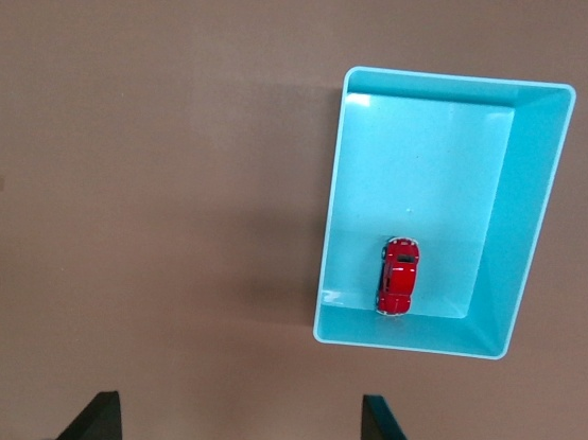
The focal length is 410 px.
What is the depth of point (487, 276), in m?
0.556
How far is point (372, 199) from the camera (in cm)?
56.5
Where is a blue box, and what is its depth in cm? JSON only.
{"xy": [445, 164], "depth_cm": 54.7}
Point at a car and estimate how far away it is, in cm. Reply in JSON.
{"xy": [400, 253], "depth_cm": 54.7}
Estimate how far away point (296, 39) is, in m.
0.516
